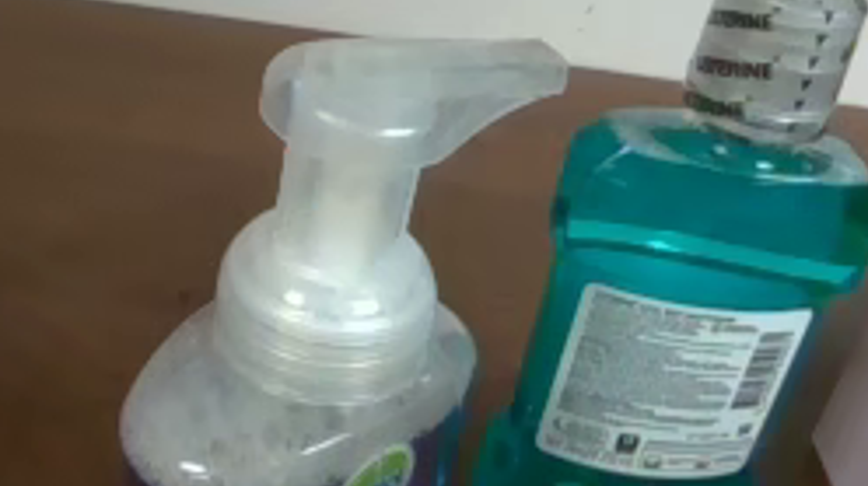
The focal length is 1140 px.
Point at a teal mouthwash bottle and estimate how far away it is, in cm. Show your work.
Location: (719, 208)
Endpoints: (554, 224), (825, 306)
Size in pixels = sqrt((825 - 554)^2 + (306 - 224)^2) = 283 px
Real size ≈ 6.8 cm
Depth = focal length * real size / size in pixels = 1140 * 6.8 / 283 = 27.4 cm
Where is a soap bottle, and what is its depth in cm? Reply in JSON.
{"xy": [299, 393], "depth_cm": 20.4}
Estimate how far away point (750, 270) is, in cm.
26.3
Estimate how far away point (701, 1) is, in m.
0.61
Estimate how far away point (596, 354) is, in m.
0.28
